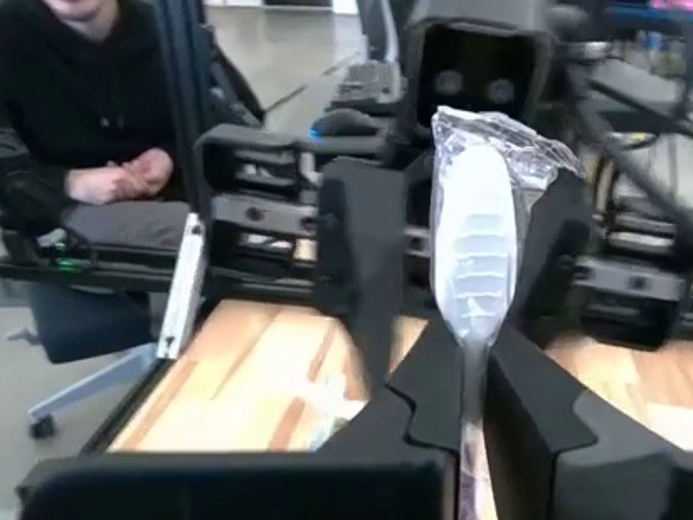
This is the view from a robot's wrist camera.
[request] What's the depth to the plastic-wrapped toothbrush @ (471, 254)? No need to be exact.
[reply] 0.10 metres
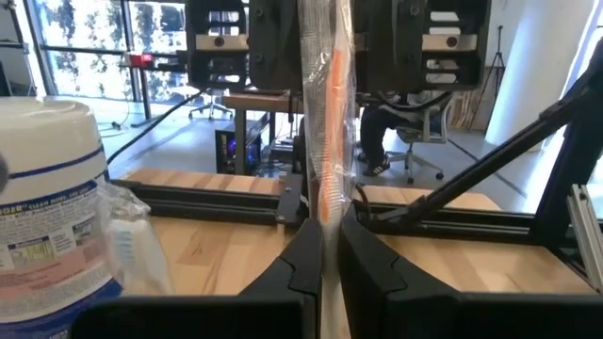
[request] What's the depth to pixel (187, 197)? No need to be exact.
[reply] 0.53 metres
